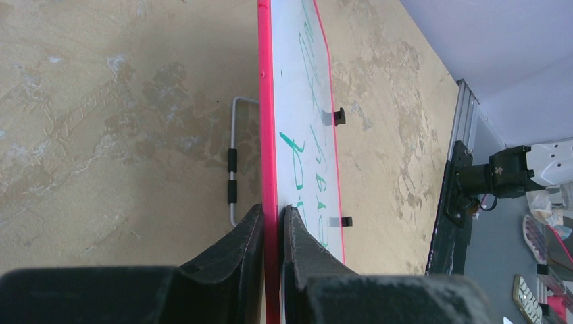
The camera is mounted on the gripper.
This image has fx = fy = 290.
> Which lies at the greater depth: pixel (388, 158) or pixel (556, 138)?
1) pixel (388, 158)
2) pixel (556, 138)
2
> Quick one: depth of pixel (546, 26)?
1) 23.5 in
2) 11.0 in
1
> Give me the range from the camera to pixel (250, 84).
1) 14.4 in
2) 9.1 in
1
> Pixel (190, 30) and pixel (437, 37): which is further from the camera?
1) pixel (437, 37)
2) pixel (190, 30)
1
> Please report the distance between the lens and pixel (76, 158).
1) 5.1 in
2) 9.7 in
3) 18.1 in
2
> Estimate the distance that separates pixel (437, 37) and pixel (190, 30).
1) 43.9 in
2) 13.5 in
3) 7.5 in
4) 24.3 in
4
